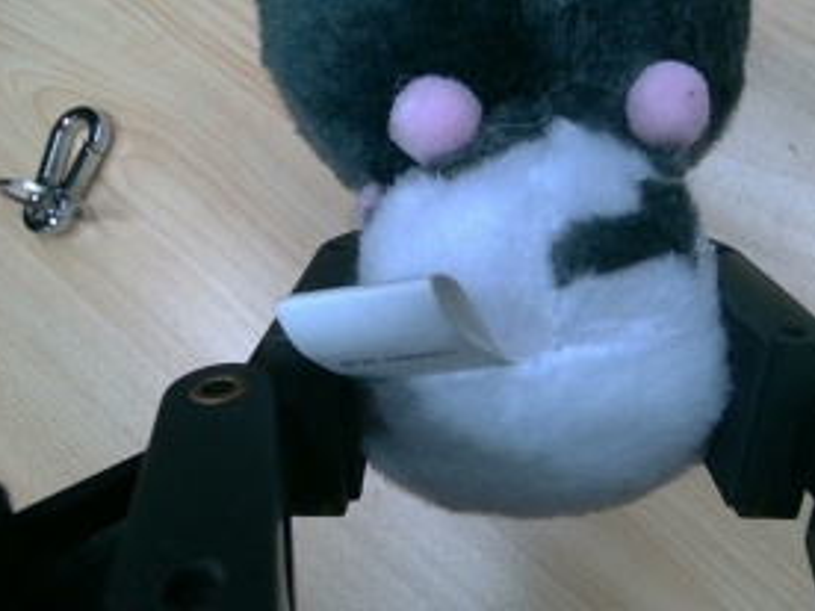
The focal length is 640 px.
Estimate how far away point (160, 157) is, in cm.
22.6
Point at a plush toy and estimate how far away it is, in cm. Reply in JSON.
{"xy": [506, 39], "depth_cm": 7.1}
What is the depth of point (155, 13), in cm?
23.9
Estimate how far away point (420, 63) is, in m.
0.072
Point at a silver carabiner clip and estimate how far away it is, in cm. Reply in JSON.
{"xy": [48, 196], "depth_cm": 22.0}
